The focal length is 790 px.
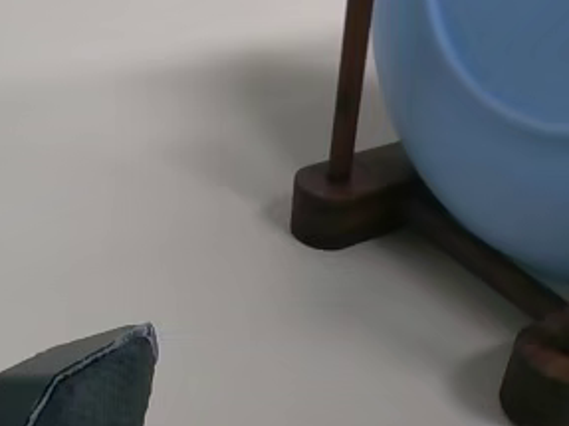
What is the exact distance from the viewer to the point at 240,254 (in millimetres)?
233

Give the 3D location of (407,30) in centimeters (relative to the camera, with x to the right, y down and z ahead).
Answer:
(3.5, -5.1, 22.4)

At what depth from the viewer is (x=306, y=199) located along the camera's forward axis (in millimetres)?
239

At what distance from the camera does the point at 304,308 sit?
213 millimetres

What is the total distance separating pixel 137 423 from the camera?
3.74 inches

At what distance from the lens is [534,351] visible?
0.178m

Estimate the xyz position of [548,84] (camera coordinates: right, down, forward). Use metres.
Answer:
(0.064, -0.032, 0.191)

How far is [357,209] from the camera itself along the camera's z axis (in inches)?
9.46

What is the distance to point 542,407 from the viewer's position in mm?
175

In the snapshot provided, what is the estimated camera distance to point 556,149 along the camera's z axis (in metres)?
0.186

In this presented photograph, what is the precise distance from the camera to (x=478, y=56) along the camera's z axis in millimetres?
206

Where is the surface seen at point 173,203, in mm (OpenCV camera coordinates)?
(-35, -3, 254)

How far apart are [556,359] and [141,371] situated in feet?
0.379

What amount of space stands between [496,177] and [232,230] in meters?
0.083

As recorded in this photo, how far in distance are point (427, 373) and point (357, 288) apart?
3.8 centimetres

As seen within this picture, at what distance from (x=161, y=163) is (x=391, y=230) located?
0.082 meters
